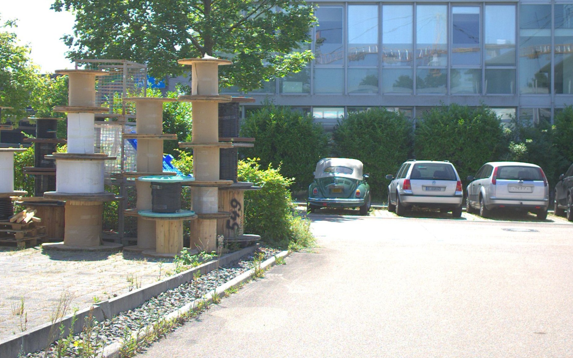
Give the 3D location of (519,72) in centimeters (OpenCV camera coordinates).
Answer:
(812, -370, 3764)

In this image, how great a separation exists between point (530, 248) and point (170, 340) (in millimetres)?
10983

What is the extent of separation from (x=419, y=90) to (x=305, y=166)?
635cm

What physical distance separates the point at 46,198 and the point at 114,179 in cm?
288

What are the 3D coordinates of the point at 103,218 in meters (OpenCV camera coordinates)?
(-2.69, 0.58, 15.92)

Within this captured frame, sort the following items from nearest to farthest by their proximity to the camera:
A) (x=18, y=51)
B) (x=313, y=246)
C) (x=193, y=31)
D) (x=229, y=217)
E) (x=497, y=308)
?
(x=497, y=308), (x=229, y=217), (x=313, y=246), (x=193, y=31), (x=18, y=51)

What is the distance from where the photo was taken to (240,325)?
33.3 ft

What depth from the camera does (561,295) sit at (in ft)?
40.5

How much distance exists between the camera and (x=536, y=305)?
37.8 feet

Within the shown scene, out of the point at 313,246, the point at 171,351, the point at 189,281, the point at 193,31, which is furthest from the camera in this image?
the point at 193,31

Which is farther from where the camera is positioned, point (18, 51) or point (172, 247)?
point (18, 51)

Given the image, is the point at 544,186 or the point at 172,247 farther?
the point at 544,186

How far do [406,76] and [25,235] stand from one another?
2330 cm

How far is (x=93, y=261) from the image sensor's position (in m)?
14.4

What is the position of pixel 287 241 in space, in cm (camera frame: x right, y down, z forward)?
(1, 103, 1806)

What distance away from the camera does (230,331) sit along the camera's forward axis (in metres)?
9.80

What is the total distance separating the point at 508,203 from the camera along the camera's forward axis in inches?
1097

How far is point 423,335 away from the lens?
9681 millimetres

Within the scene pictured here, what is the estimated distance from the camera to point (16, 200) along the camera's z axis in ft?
53.0

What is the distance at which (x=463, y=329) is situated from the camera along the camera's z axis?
994 cm

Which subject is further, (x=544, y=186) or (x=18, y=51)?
(x=18, y=51)

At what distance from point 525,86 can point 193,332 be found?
97.5ft

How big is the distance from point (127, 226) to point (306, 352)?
8.30 metres
